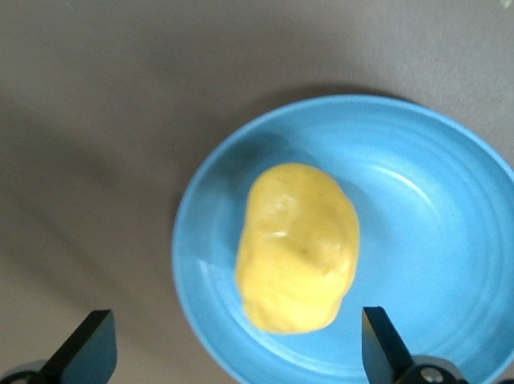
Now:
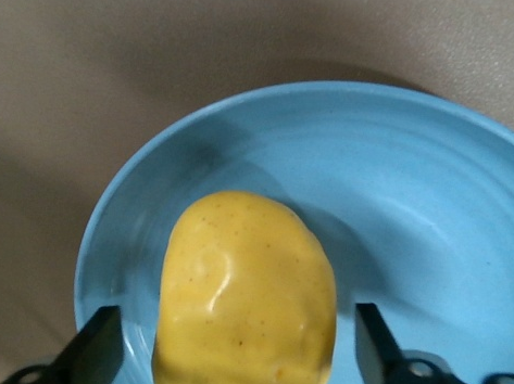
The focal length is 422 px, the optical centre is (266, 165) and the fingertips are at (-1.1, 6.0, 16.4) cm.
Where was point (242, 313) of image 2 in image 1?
[306, 234]
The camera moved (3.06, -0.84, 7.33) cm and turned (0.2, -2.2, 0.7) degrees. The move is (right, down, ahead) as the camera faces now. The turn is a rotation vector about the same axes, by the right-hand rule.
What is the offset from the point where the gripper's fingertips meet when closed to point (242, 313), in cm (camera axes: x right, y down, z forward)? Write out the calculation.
Match in image 1: (306, 234)
Lens distortion: small
Without the rotation = (306, 234) rotated by (-0.2, 2.2, -0.7) degrees = (323, 235)
Disparity in x = 323 − 242 = 81 px
Pixels from centre = 323 − 266 = 57 px
Depth = (focal length × move right − pixels from centre × move ahead) / disparity = (422 × 3.06 − 57 × 7.33) / 81 = (1291.32 − 417.81) / 81 = 873.51 / 81 = 10.8 cm
Right of the camera = (x − centre x) × depth / focal length = (242 − 266) × 10.8 / 422 = -0.6 cm
Down from the camera = (y − centre y) × depth / focal length = (313 − 165) × 10.8 / 422 = 3.8 cm
Offset = (right, down, depth) − fingertips = (-0.6, 3.8, 10.8) − (-1.1, 6.0, 16.4) = (0.5, -2.2, -5.6) cm
Between the fingers? no
